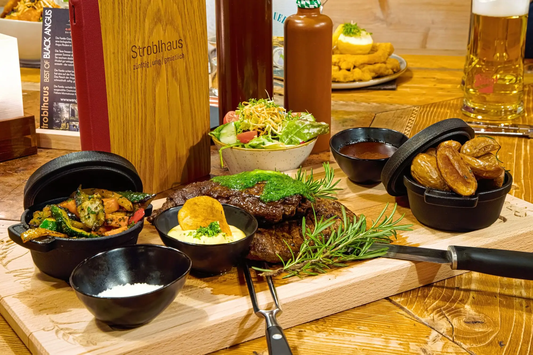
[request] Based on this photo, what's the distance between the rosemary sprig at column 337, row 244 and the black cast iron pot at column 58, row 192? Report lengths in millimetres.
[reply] 259 millimetres.
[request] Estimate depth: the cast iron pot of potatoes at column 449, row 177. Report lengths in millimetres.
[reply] 771 millimetres.
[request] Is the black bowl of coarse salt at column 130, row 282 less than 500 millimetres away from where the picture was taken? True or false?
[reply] False.
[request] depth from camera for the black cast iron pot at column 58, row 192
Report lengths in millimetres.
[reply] 759 millimetres.
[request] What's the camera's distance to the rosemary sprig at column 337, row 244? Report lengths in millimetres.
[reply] 755 millimetres.
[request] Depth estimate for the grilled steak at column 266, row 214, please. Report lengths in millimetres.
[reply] 758 millimetres.
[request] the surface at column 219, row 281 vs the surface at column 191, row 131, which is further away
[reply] The surface at column 191, row 131.
